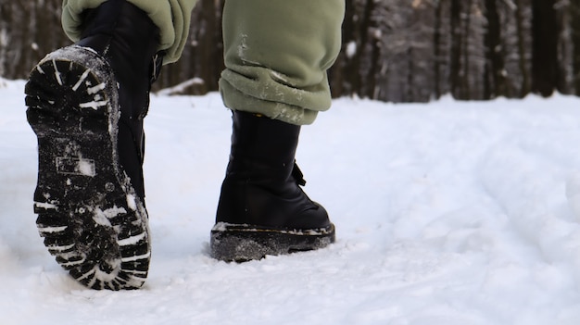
Estimate the camera's range to the black boot @ (x=266, y=196).
[A] 52.6 cm [B] 34.6 cm [C] 121.5 cm [D] 80.0 cm
[C] 121.5 cm
Hey, which is nearer the camera, the spot at pixel (x=239, y=87) or the spot at pixel (x=80, y=168)?
[A] the spot at pixel (x=239, y=87) [B] the spot at pixel (x=80, y=168)
[B] the spot at pixel (x=80, y=168)
Give me the depth of the spot at pixel (x=89, y=83).
[A] 96.1 cm [B] 214.7 cm [C] 143.7 cm [D] 320.8 cm
[A] 96.1 cm
What's the depth of the spot at pixel (x=32, y=85) in this frame?
[A] 190.2 cm [B] 96.2 cm [C] 24.7 cm [D] 48.7 cm
[B] 96.2 cm
Kindly provide the distance between the spot at pixel (x=80, y=168) and the black boot @ (x=266, y=196).
[A] 14.4 cm [B] 31.3 cm
[B] 31.3 cm
